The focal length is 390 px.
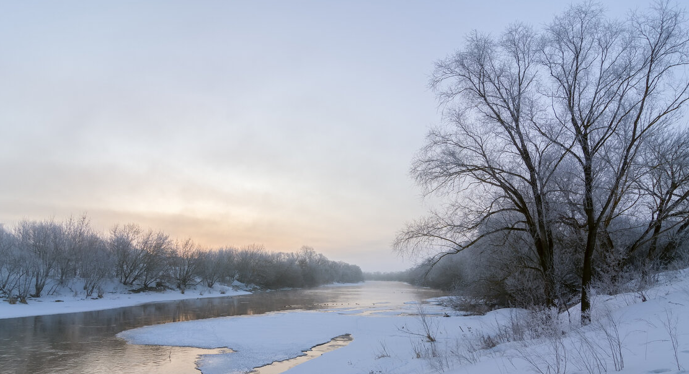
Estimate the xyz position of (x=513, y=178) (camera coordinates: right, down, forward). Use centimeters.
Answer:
(584, -29, 1354)

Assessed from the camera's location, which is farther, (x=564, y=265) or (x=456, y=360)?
(x=564, y=265)

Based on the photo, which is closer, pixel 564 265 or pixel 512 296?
pixel 564 265

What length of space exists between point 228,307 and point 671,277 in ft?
119

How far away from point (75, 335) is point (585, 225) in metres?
25.4

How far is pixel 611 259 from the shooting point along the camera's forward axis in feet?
42.5

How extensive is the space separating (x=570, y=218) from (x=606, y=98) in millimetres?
3868

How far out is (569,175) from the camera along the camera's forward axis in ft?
41.7

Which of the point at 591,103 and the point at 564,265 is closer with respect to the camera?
the point at 591,103

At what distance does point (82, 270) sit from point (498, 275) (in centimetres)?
4868

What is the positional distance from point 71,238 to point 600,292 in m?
57.3

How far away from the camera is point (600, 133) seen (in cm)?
1241

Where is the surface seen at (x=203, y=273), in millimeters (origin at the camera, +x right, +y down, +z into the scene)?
(-27644, 16964, 75484)

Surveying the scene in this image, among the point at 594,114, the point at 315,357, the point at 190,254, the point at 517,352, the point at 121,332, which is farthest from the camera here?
the point at 190,254

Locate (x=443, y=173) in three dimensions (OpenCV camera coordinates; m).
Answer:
(3.42, -0.48, 13.43)

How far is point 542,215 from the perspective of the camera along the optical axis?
481 inches

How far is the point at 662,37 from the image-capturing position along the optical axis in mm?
11279

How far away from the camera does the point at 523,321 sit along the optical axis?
13.1 m

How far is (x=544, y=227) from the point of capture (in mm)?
12554

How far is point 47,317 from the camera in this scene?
30.2 meters

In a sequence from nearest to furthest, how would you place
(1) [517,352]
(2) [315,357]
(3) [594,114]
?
(1) [517,352], (3) [594,114], (2) [315,357]

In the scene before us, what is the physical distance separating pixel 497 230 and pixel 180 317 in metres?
26.5

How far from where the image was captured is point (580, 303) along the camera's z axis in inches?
501
